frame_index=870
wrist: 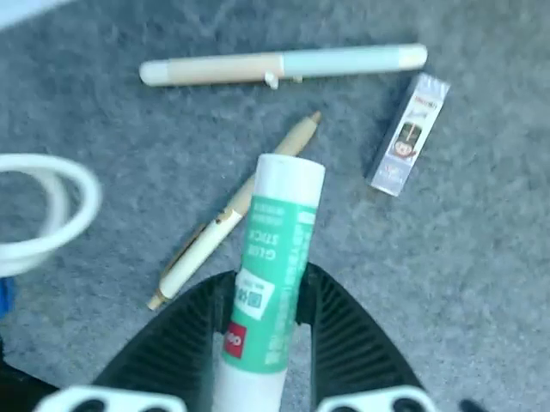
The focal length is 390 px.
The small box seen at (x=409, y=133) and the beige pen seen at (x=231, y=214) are ten centimetres apart.
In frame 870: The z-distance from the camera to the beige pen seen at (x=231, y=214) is twenty-one centimetres.
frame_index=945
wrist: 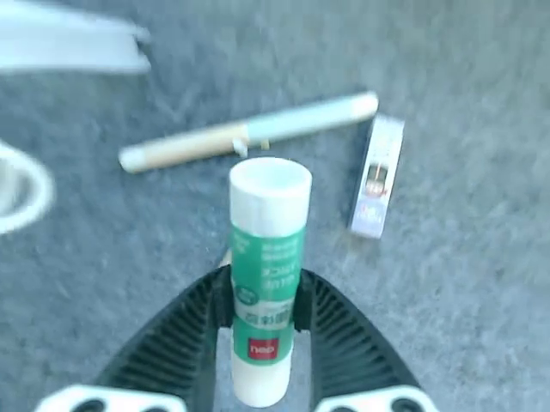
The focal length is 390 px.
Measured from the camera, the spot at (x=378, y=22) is twenty-two centimetres away.
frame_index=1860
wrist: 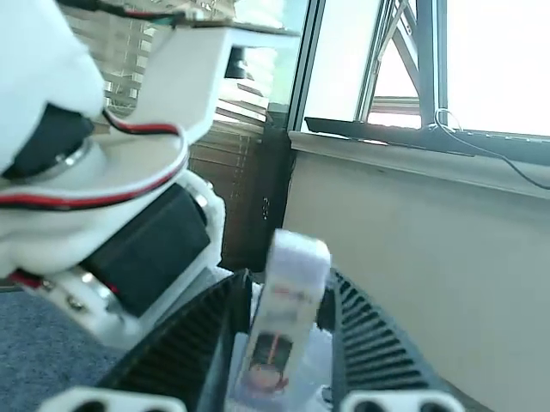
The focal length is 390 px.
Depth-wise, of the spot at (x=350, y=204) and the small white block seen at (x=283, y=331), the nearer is the small white block seen at (x=283, y=331).
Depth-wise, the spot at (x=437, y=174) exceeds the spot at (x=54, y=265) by thirty-nine centimetres.
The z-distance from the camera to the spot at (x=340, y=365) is nine centimetres.
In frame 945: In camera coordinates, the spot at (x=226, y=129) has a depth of twenty-one centimetres.
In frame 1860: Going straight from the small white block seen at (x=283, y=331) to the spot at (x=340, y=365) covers three centimetres.
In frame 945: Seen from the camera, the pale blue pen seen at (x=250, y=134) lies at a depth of twenty-one centimetres.
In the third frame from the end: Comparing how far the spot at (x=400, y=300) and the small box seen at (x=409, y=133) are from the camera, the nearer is the small box seen at (x=409, y=133).
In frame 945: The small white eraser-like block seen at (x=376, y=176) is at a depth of twenty centimetres.
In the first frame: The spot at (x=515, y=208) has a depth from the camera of twenty-two centimetres.
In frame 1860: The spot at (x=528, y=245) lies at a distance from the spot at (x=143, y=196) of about forty-three centimetres.
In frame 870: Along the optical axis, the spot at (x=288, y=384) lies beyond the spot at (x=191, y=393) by sixteen centimetres.
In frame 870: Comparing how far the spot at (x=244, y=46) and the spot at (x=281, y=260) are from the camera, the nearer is the spot at (x=281, y=260).
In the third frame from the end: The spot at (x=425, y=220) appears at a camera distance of twenty-two centimetres.
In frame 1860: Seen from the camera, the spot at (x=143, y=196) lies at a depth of nine centimetres.
